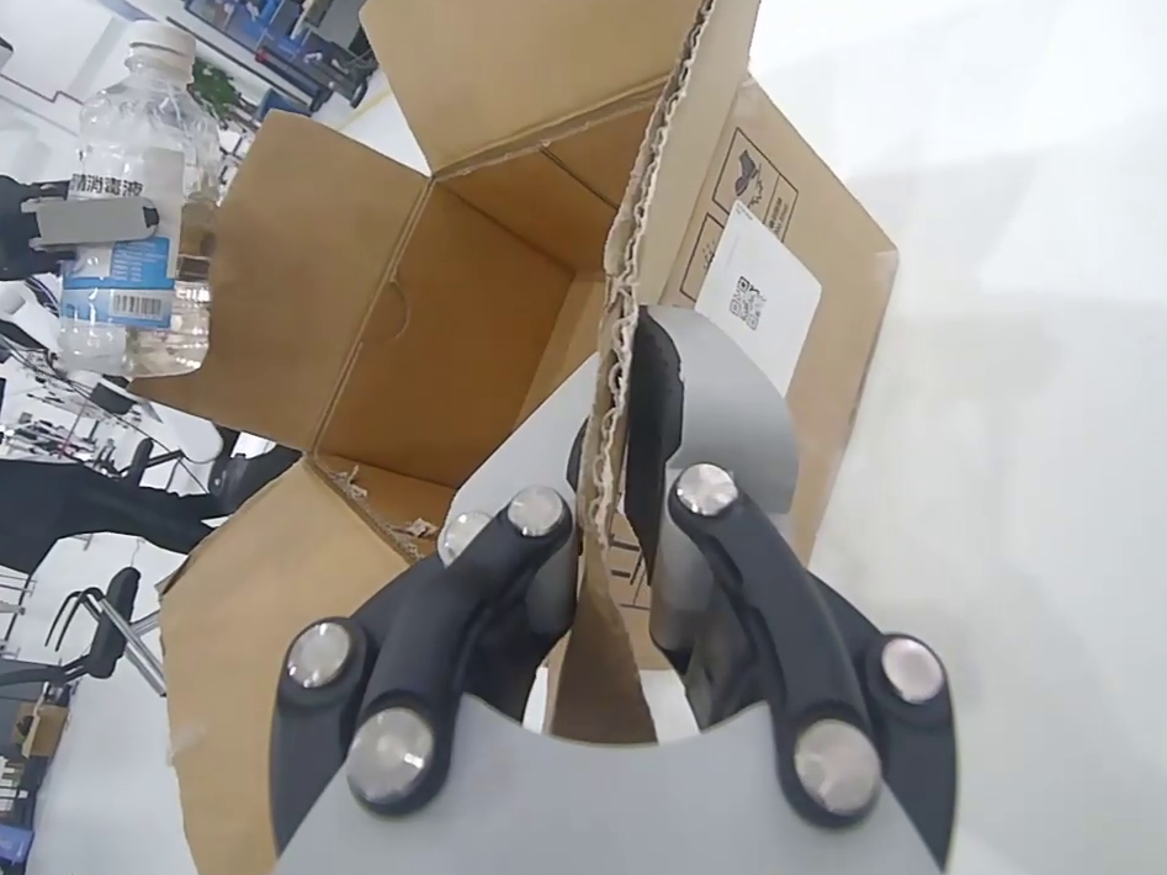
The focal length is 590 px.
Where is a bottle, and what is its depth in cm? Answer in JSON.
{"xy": [137, 303], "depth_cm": 28.9}
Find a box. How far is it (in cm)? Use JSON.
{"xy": [558, 37], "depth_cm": 26.3}
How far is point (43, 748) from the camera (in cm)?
346.5
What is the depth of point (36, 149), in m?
5.117
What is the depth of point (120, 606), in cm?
227.4
